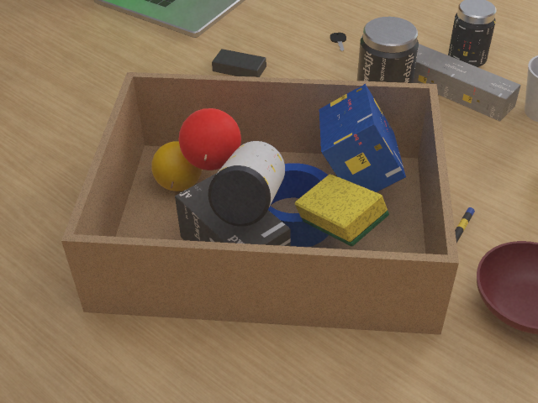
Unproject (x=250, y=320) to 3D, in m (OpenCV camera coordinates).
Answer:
(-0.020, 0.132, 0.822)

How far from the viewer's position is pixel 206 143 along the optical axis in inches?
34.69

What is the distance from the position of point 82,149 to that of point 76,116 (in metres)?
0.078

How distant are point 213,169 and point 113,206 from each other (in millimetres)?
129

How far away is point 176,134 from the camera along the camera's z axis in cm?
102.3

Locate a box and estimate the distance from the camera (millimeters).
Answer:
(360, 141), 835 millimeters

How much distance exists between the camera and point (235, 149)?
902mm

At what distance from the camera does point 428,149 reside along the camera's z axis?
2.998 ft

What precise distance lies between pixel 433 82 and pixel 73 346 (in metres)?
0.649

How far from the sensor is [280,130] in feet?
3.287

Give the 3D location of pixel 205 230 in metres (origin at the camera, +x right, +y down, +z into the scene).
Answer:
(-0.072, 0.033, 0.840)

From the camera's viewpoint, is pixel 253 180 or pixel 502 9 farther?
pixel 502 9

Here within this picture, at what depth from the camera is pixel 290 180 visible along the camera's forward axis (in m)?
0.941

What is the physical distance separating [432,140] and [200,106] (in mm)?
309

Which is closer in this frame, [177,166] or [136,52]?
[177,166]

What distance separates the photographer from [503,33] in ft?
4.076

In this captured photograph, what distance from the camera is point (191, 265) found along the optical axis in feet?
2.510

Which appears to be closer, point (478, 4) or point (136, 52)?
point (478, 4)
